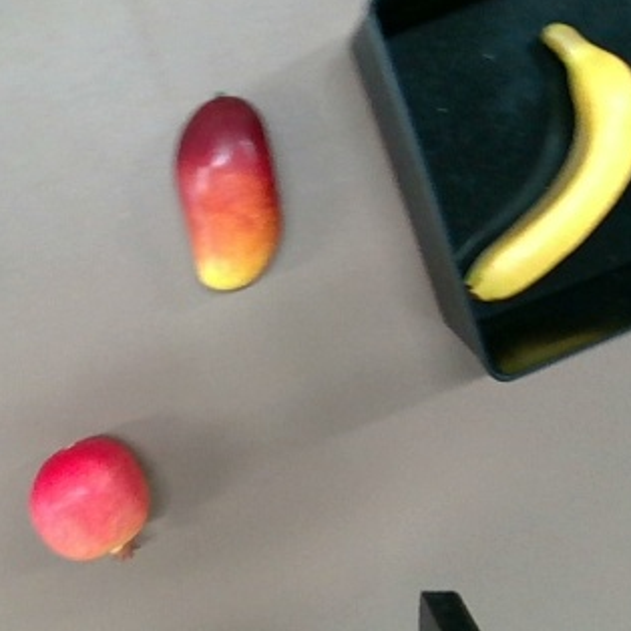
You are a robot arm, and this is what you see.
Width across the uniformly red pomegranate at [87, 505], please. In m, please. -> From the image, the width of the uniformly red pomegranate at [87, 505] is estimated at 0.08 m.
